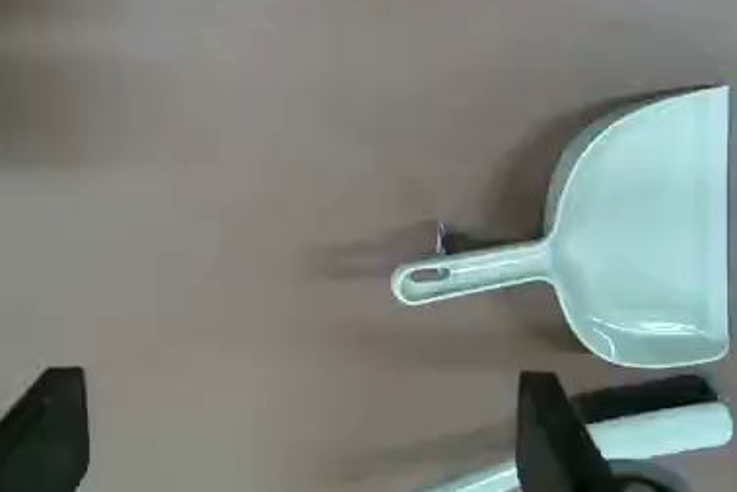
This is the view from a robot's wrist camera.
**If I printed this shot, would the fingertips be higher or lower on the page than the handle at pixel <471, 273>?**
Lower.

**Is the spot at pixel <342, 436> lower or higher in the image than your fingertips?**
Lower.

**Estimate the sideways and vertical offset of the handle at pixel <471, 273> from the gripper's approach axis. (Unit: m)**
0.097 meters right and 0.108 meters down.

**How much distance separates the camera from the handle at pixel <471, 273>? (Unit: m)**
About 0.588 meters.

